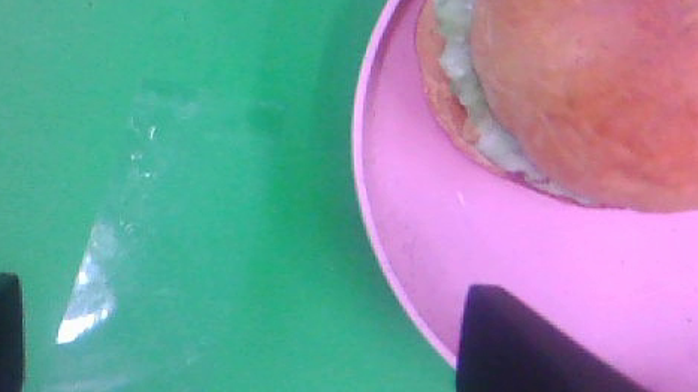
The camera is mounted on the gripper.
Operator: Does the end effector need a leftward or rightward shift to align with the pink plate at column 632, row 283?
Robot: right
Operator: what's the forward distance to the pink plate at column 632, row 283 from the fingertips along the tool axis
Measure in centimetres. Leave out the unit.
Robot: 13.3
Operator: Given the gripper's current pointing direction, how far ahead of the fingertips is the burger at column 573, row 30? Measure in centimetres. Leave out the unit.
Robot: 8.4
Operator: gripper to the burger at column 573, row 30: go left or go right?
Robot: right
